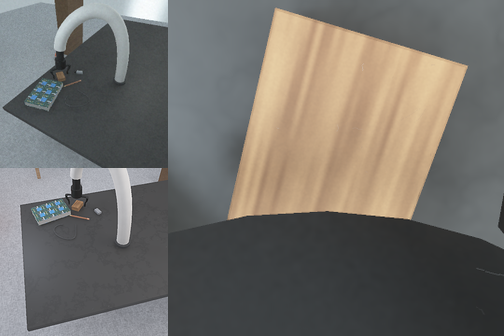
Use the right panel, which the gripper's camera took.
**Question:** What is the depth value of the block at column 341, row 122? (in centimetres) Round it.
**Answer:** 11 cm

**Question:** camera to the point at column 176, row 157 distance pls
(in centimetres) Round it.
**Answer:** 14 cm

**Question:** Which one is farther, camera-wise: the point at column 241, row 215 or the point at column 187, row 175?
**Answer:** the point at column 187, row 175

